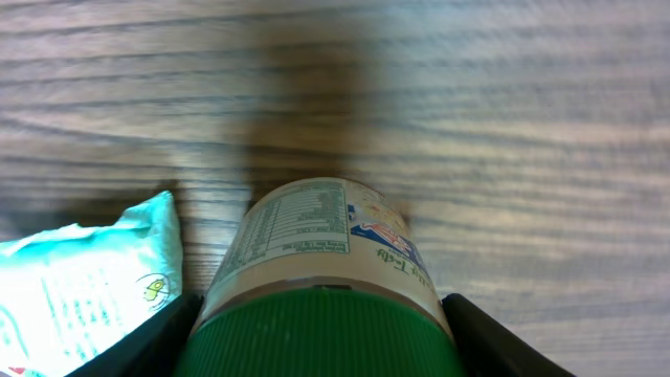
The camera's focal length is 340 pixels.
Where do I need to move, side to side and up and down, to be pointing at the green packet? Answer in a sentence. Jog 74 millimetres left and 3 millimetres up.
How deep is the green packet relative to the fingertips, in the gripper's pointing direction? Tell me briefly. 10 millimetres forward.
